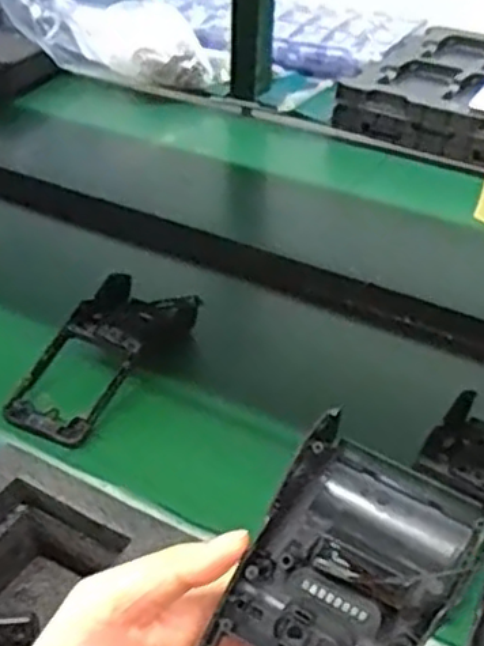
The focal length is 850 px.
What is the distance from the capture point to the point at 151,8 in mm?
1226

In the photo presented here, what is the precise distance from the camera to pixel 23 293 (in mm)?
901

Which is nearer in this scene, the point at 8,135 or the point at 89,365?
the point at 89,365

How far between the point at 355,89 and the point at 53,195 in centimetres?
37.9

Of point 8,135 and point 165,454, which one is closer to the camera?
point 165,454

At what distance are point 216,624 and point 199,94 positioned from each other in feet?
3.12

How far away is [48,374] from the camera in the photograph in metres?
0.69

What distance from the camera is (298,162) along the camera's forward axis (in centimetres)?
111.6

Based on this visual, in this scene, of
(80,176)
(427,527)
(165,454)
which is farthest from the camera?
(80,176)

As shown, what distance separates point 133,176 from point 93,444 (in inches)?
24.74

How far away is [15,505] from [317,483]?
0.669ft

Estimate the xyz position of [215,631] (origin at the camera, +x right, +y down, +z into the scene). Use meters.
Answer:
(-0.010, 0.116, 0.308)

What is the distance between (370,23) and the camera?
51.96 inches

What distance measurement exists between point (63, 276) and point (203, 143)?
353mm

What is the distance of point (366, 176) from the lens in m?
1.10

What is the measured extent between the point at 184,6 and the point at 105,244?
0.62 m

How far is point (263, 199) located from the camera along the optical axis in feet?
3.65

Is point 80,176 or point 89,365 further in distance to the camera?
point 80,176

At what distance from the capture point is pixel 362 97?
1.05 meters

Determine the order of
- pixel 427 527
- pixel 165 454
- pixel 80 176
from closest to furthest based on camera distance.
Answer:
pixel 427 527
pixel 165 454
pixel 80 176

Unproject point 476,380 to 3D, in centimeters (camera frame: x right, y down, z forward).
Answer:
(19.2, 4.8, 70.4)

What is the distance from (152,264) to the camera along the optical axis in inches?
34.59

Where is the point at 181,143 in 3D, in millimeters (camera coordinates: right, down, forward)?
(-82, -236, 1167)
